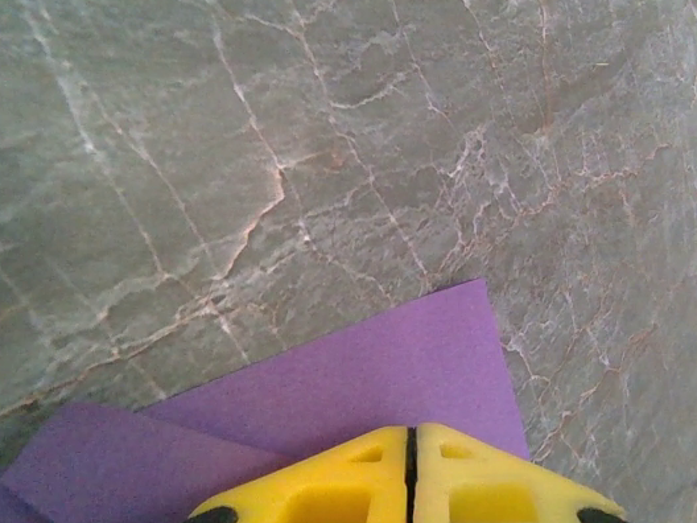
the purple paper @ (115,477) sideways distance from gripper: Left by 3.8 cm.
